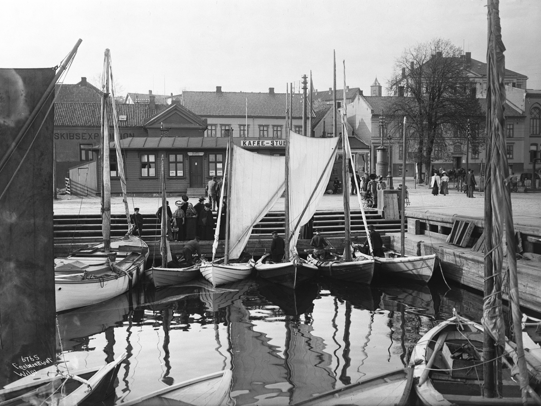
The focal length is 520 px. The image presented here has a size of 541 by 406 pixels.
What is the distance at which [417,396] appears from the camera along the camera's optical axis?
6.51m

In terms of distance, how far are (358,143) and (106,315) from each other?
32398 millimetres

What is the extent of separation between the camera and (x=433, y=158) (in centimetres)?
4430

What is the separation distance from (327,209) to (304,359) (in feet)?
46.6

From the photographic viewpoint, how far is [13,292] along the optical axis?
14.6ft

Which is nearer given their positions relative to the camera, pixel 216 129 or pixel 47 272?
pixel 47 272

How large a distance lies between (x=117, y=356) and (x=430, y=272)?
10.2 metres

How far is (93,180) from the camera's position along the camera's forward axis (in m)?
35.0

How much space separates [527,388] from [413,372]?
1.74m

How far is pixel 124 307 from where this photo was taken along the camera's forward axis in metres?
14.7

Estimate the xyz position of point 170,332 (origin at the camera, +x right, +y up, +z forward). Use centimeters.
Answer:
(-233, -302, 1218)

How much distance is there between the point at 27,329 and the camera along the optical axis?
14.9 feet

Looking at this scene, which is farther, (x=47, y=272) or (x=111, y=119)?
(x=111, y=119)

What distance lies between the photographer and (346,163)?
1725 centimetres

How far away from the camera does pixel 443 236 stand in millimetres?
18935

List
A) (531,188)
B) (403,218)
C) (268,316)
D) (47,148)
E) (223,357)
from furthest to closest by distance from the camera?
(531,188) > (403,218) > (268,316) > (223,357) > (47,148)

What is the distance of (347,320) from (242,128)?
52042 mm

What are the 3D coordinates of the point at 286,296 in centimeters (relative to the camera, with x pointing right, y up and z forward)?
(49, -285, 1586)

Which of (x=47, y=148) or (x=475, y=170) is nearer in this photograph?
(x=47, y=148)

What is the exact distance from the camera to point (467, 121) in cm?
4114

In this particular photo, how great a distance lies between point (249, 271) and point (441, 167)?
45.1 metres

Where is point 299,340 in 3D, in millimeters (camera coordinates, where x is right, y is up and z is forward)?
(644, -3016, 11442)

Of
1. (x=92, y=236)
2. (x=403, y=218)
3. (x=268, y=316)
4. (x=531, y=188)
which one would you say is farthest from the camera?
(x=531, y=188)
